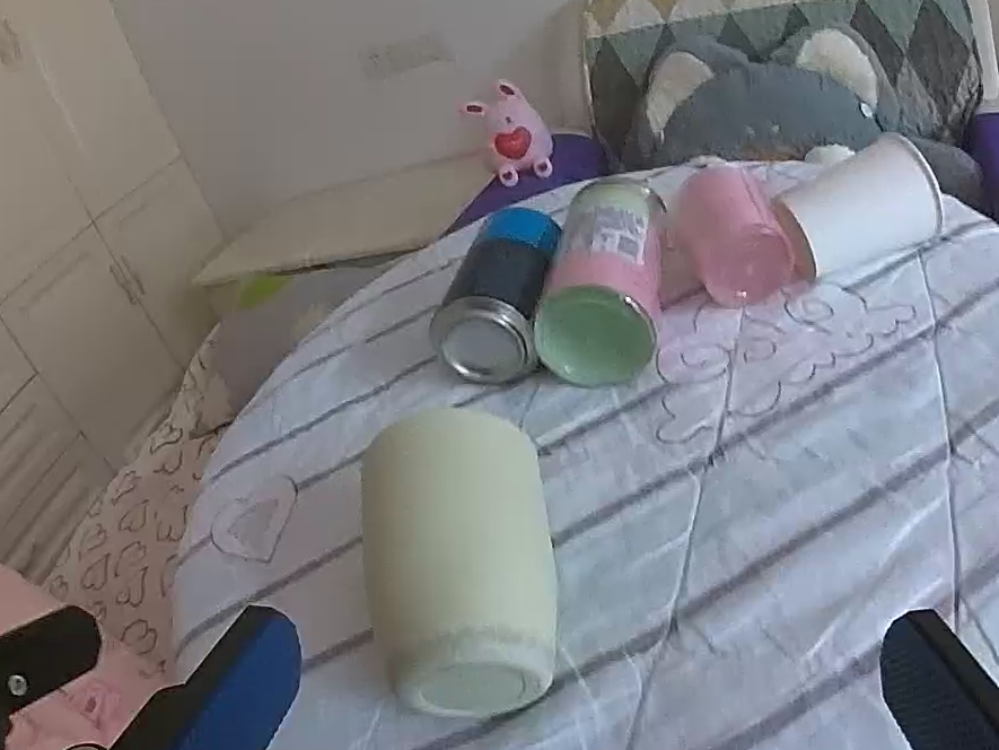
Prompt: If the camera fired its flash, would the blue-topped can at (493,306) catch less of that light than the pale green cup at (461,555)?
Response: yes

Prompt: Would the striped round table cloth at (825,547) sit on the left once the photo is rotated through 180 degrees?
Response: yes

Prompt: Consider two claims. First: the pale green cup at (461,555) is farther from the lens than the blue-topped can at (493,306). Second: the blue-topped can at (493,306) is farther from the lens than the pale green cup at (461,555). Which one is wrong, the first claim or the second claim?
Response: the first claim

